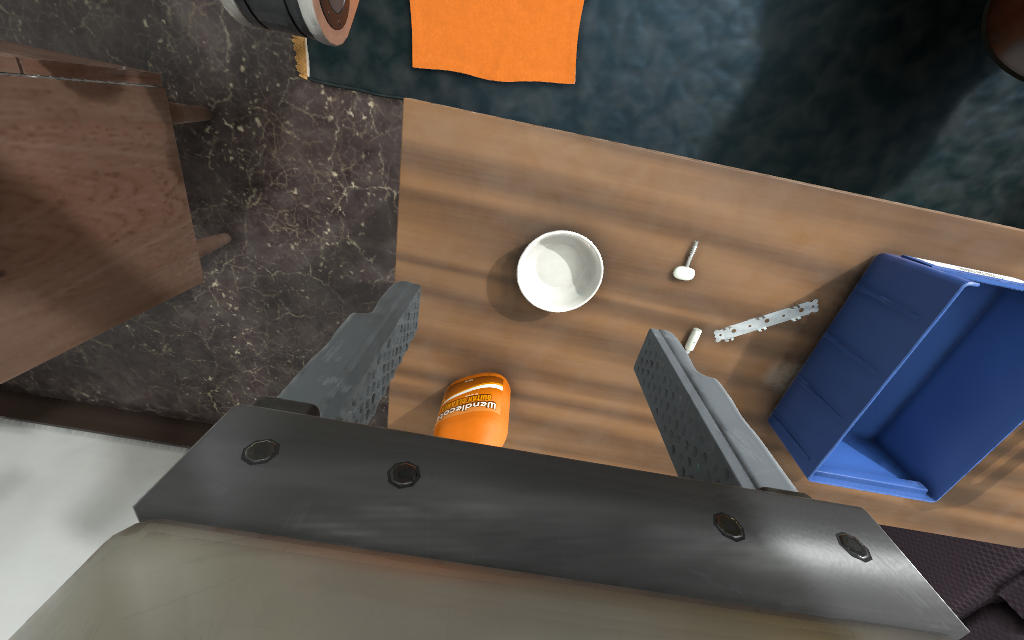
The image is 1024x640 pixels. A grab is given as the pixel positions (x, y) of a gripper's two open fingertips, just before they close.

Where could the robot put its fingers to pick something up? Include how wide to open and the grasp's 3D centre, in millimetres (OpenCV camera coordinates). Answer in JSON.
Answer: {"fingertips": [[515, 246], [604, 254]], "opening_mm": 90, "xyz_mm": [48, -70, 390]}

